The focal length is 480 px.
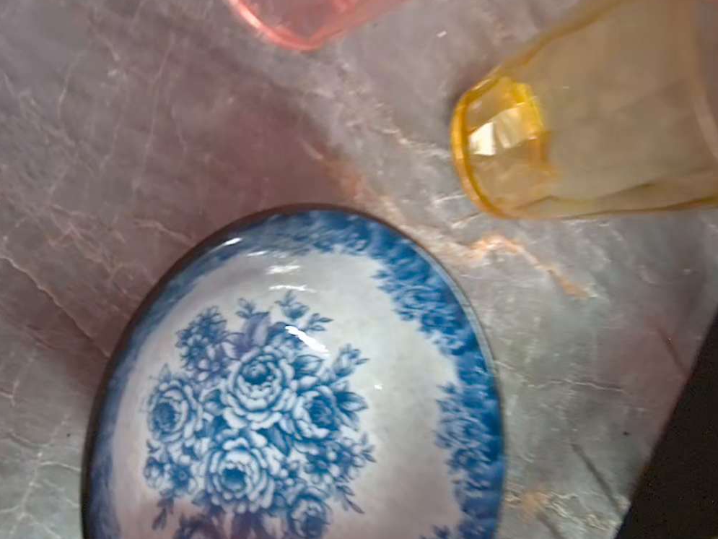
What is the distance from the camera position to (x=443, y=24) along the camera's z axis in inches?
9.43

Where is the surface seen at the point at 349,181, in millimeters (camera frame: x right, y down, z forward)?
(-6, -32, 200)

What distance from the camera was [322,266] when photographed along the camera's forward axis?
144 mm

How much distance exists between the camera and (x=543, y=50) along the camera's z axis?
0.646ft

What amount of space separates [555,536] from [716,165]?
0.170m

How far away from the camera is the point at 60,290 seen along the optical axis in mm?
130

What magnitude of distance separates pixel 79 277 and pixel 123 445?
0.053 m

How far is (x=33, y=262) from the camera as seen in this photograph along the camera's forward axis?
12.6 centimetres

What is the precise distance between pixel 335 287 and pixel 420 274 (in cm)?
2.6

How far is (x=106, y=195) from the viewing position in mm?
141

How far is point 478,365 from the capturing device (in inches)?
6.04

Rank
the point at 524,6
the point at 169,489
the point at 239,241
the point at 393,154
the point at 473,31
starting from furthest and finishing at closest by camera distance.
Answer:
the point at 524,6 → the point at 473,31 → the point at 393,154 → the point at 169,489 → the point at 239,241

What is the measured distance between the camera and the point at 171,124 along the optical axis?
15.7 cm

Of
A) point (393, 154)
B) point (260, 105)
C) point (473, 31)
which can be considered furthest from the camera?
point (473, 31)

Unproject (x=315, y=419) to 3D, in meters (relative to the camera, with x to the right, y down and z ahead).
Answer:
(-0.016, 0.049, 0.168)

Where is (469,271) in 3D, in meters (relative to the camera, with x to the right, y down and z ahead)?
(0.046, 0.001, 0.235)

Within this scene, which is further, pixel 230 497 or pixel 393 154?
pixel 393 154

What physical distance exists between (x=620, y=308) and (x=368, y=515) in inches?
7.90

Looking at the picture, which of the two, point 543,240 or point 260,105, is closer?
point 260,105

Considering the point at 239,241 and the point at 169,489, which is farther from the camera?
the point at 169,489

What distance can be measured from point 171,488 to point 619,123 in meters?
0.170

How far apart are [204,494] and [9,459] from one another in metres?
0.058

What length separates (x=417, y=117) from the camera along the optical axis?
0.738ft
